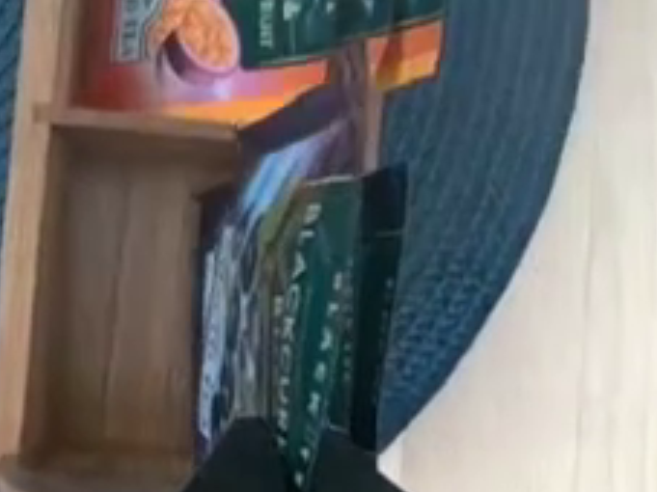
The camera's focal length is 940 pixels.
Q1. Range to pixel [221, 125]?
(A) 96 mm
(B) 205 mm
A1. B

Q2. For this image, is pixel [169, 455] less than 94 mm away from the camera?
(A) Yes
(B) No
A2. B

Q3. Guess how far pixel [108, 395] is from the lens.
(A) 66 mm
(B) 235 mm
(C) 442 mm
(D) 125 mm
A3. B

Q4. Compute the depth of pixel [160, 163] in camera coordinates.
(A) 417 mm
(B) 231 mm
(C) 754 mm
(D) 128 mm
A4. B

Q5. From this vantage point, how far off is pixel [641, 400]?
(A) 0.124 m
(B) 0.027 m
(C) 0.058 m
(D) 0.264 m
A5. D

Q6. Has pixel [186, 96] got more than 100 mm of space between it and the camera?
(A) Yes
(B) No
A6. A

